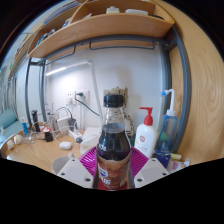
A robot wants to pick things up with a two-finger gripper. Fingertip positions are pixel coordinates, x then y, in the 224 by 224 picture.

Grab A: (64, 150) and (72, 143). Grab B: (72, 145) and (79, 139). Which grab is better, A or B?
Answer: A

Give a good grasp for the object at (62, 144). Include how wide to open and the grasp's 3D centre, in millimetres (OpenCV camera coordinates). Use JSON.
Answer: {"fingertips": [[61, 151], [70, 141]], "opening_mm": 86, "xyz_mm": [-215, 162, 341]}

